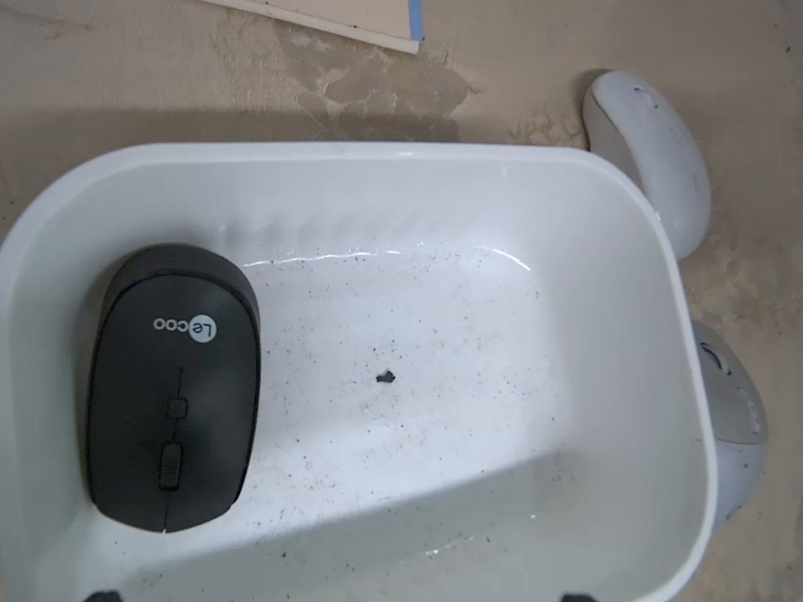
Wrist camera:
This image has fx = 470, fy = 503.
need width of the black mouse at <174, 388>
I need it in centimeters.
5.3 cm.
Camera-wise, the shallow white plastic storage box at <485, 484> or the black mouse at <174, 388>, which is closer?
The black mouse.
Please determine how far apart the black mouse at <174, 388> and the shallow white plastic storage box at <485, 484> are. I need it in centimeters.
14.9 cm.
